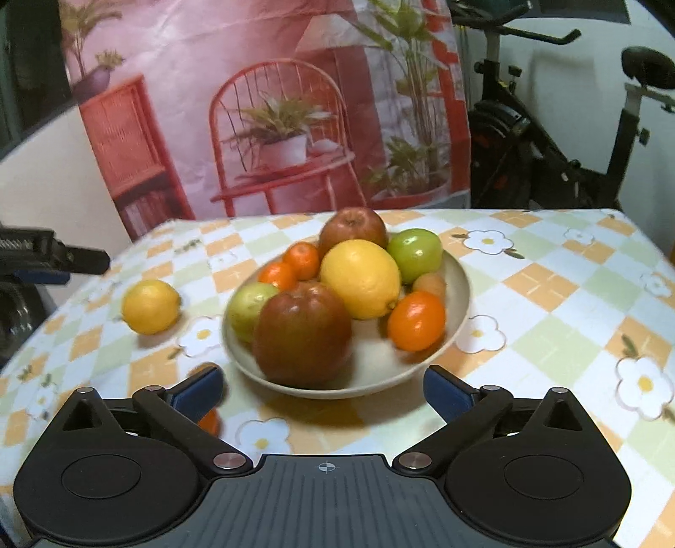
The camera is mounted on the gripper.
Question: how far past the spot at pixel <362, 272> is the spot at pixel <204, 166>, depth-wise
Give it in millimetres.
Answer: 575

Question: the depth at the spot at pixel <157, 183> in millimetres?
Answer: 747

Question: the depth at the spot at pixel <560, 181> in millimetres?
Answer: 781

